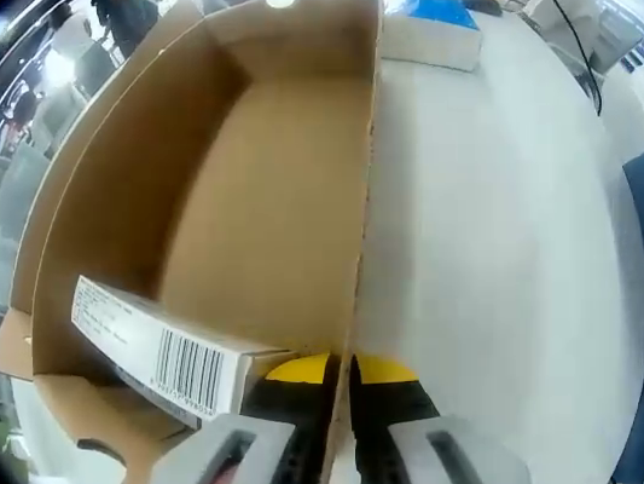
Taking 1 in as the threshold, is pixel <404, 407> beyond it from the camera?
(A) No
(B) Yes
(B)

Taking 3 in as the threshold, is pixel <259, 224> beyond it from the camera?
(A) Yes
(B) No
(A)

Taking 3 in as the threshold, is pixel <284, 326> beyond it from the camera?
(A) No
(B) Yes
(B)

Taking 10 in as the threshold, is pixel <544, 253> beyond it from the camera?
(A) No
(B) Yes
(A)

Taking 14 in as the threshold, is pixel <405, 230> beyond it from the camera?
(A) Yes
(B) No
(B)

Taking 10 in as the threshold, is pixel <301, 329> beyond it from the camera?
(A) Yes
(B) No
(B)

